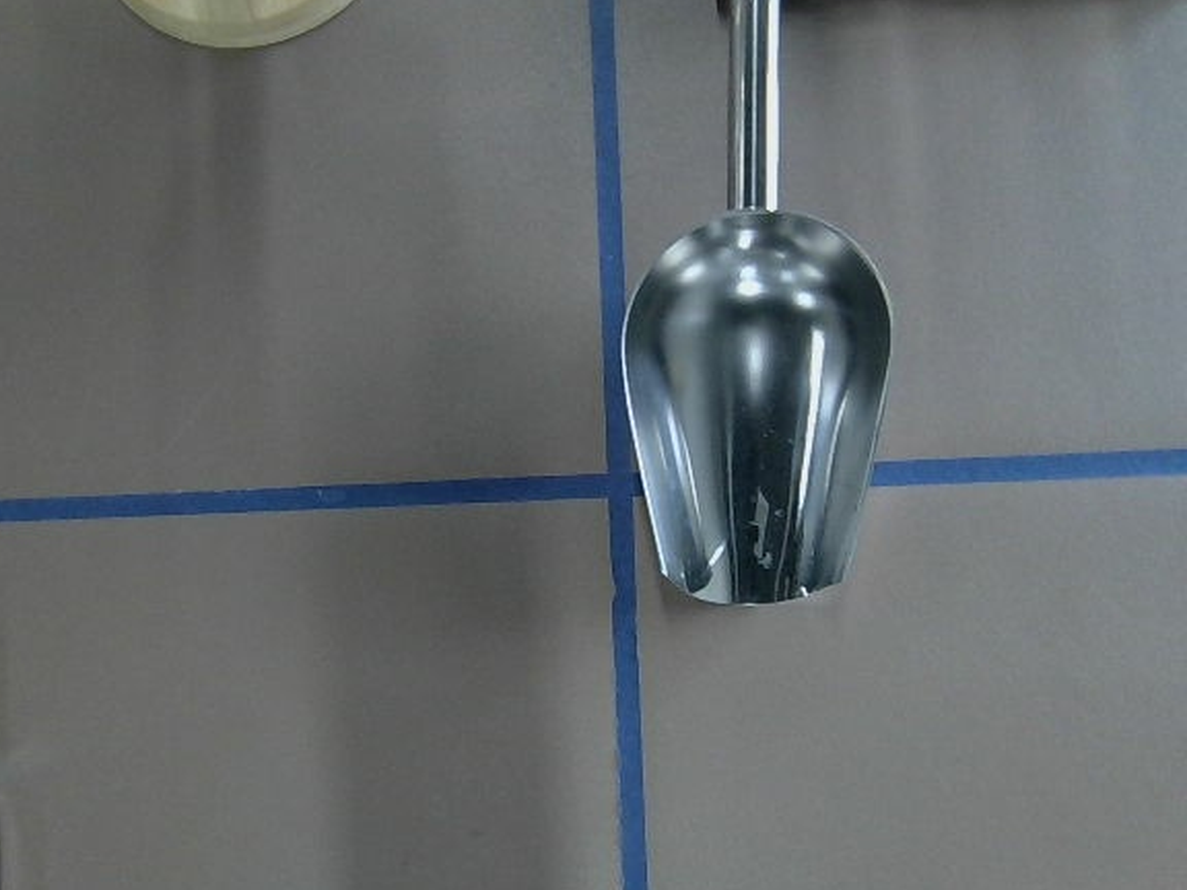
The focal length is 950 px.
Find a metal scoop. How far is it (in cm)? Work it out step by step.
Location: (759, 320)
Endpoints: (633, 297), (887, 297)
Size in the image = 887 - 633 = 254 px
Real size ≈ 9.0 cm
Distance from the camera = focal length * real size / size in the image = 950 * 9.0 / 254 = 33.7 cm
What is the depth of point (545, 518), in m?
0.39
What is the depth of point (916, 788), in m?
0.37
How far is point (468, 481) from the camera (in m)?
0.40
